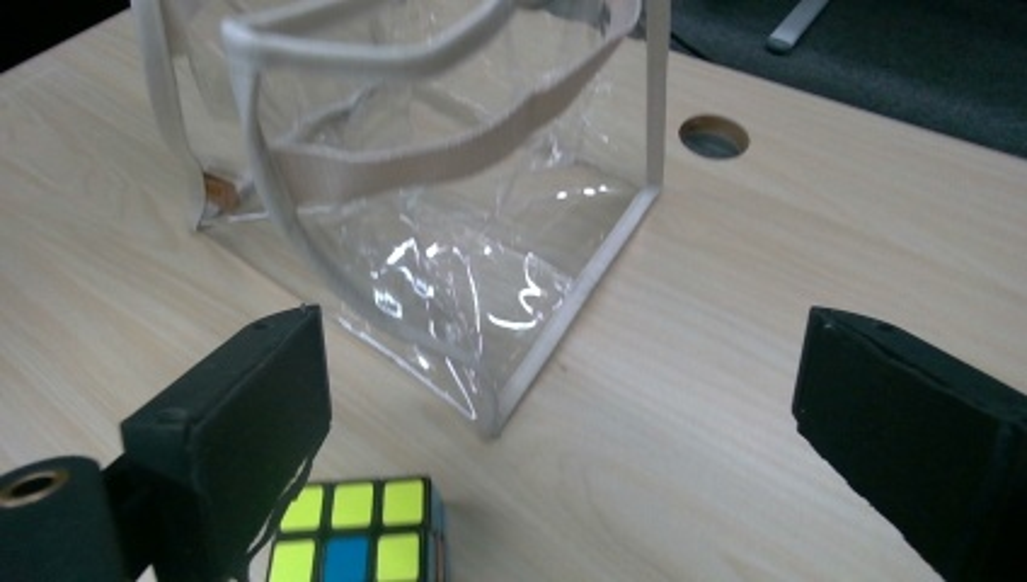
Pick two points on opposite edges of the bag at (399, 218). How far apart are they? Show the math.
Physical size ≈ 29.3 cm
Edges: (199, 218), (640, 218)
Apparent size = 640 - 199 = 441 px
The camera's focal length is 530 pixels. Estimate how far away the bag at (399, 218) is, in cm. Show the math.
Depth = focal length × physical size / apparent size = 530 × 29.3 / 441 = 35.2 cm
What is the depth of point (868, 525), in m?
0.23
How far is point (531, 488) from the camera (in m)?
0.25
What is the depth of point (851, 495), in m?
0.24
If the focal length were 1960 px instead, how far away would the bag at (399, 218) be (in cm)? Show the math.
Depth = focal length × physical size / apparent size = 1960 × 29.3 / 441 = 130.2 cm
